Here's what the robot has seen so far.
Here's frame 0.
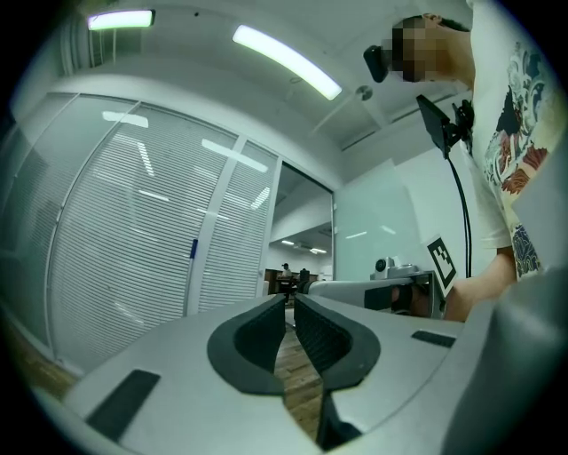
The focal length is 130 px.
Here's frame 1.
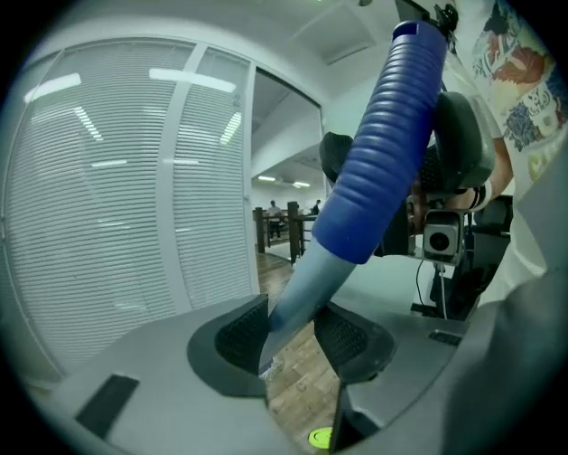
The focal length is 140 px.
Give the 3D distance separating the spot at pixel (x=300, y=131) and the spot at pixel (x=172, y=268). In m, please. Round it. It's about 2.69 meters.
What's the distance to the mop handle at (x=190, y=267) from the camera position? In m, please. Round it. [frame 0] Approximately 0.75 meters.
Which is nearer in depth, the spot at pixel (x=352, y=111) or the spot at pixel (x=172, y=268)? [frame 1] It's the spot at pixel (x=172, y=268).
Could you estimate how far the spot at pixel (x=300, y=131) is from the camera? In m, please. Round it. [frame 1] Approximately 2.19 meters.
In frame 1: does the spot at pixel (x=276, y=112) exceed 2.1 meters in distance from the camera yep
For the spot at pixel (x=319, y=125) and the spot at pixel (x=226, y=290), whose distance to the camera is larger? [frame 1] The spot at pixel (x=319, y=125) is further.
